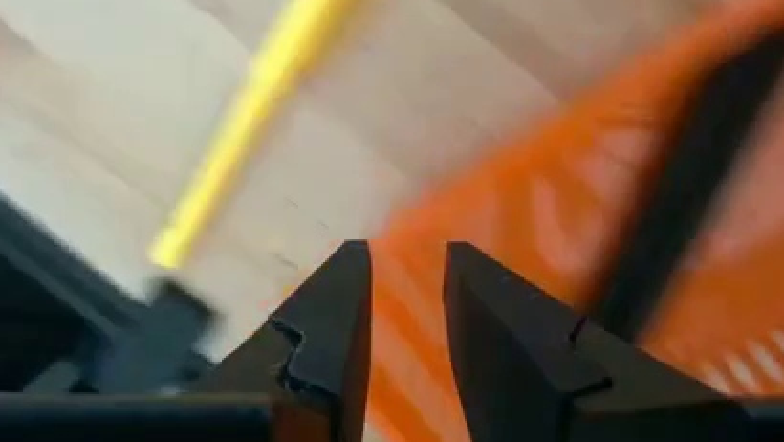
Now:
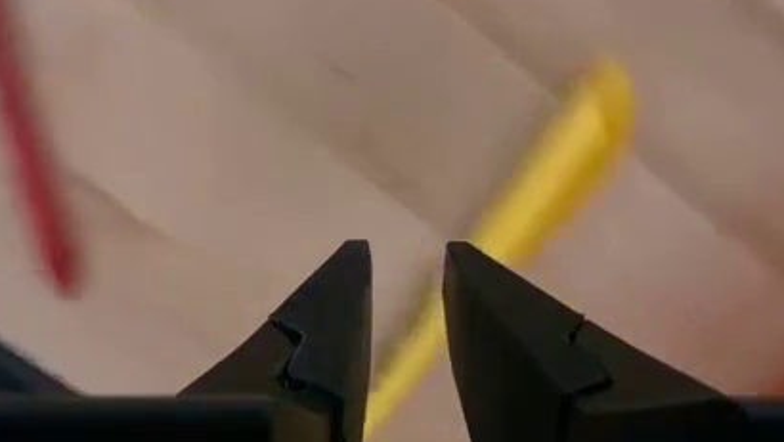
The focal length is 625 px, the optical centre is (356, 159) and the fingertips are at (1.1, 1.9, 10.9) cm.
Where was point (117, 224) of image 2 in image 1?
[8, 41]
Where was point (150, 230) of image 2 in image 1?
[28, 45]
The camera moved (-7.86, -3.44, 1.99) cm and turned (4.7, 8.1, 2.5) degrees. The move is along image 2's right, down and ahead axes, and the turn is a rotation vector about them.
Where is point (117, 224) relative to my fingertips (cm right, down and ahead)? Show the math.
In image 1: (8, 41)
Lens distortion: small
Without the rotation = (8, 41) rotated by (-4.7, -8.1, -2.5) degrees = (-118, 103)
Disparity in x = -118 − 117 = -235 px
Pixels from centre = -118 − 356 = -474 px
Depth = (focal length × move right − pixels from centre × move ahead) ÷ disparity = (625 × (-7.86) − (-474) × 1.99) ÷ (-235) = (-4912.5 − (-943.26)) ÷ (-235) = -3969.24 ÷ (-235) = 16.9 cm
Right of the camera = (x − centre x) × depth ÷ focal length = (117 − 356) × 16.9 ÷ 625 = -6.5 cm
Down from the camera = (y − centre y) × depth ÷ focal length = (224 − 159) × 16.9 ÷ 625 = 1.8 cm
From the fingertips = (right, down, depth) − fingertips = (-6.5, 1.8, 16.9) − (1.1, 1.9, 10.9) = (-7.6, -0.1, 6.0) cm
Would closing now pinch that exact spot? no
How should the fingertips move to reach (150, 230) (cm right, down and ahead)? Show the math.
In image 1: (28, 45)
Lens distortion: small
Without the rotation = (28, 45) rotated by (-4.7, -8.1, -2.5) degrees = (-94, 107)
Disparity in x = -94 − 150 = -244 px
Pixels from centre = -94 − 356 = -450 px
Depth = (focal length × move right − pixels from centre × move ahead) ÷ disparity = (625 × (-7.86) − (-450) × 1.99) ÷ (-244) = (-4912.5 − (-895.5)) ÷ (-244) = -4017 ÷ (-244) = 16.5 cm
Right of the camera = (x − centre x) × depth ÷ focal length = (150 − 356) × 16.5 ÷ 625 = -5.4 cm
Down from the camera = (y − centre y) × depth ÷ focal length = (230 − 159) × 16.5 ÷ 625 = 1.9 cm
From the fingertips = (right, down, depth) − fingertips = (-5.4, 1.9, 16.5) − (1.1, 1.9, 10.9) = (-6.5, 0.0, 5.6) cm
Would closing now pinch that exact spot? no
